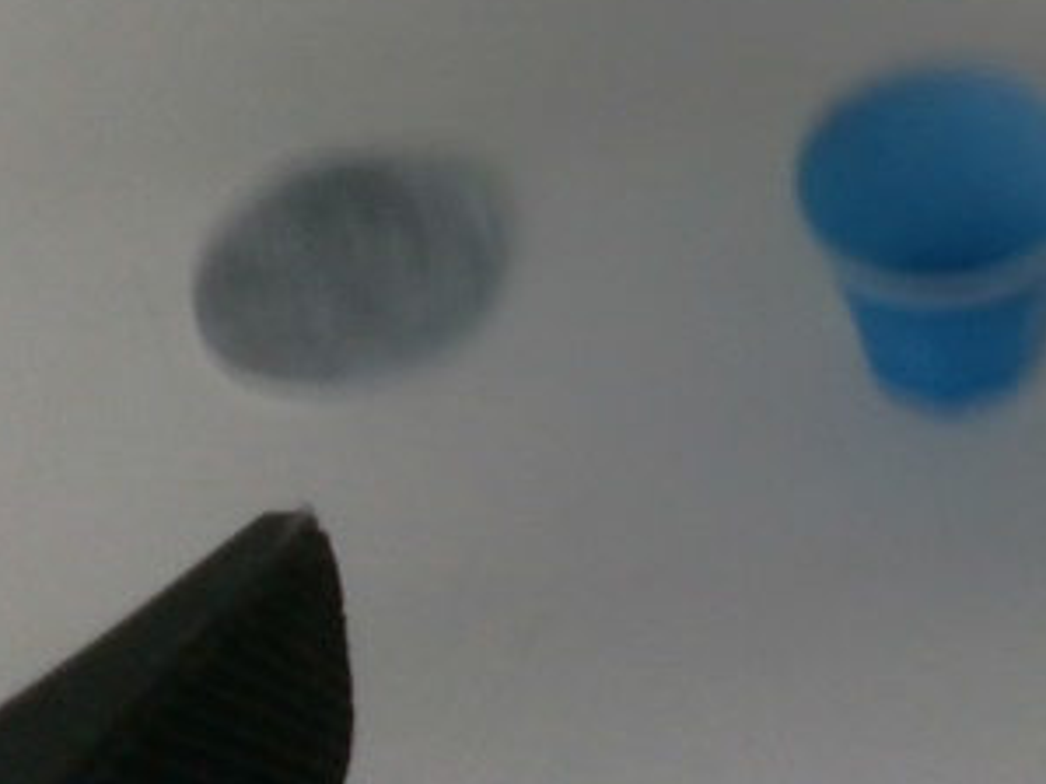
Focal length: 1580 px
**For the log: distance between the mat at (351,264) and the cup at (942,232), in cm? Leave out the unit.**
17.8

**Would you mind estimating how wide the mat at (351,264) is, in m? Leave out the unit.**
0.096

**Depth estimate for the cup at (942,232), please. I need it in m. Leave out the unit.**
0.407

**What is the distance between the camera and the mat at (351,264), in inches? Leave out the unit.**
18.4

